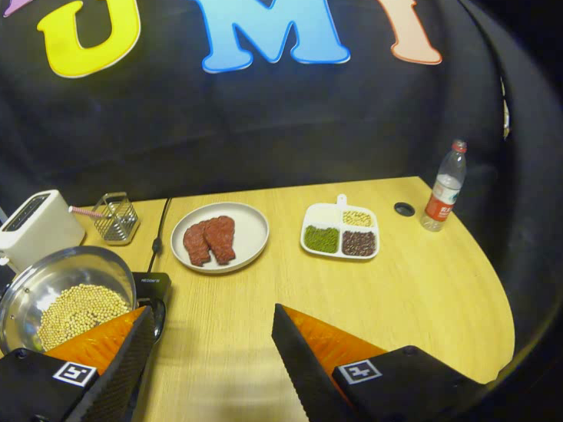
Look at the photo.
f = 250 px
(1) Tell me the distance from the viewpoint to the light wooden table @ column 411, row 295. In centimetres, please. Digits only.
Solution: 37.9
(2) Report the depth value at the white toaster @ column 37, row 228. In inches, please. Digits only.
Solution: 12.5
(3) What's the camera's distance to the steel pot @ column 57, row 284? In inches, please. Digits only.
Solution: 9.4
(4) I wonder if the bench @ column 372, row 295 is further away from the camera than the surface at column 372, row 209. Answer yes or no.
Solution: no
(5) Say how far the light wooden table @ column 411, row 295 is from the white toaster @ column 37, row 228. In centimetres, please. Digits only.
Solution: 74.8
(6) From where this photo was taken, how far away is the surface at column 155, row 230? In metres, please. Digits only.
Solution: 0.527
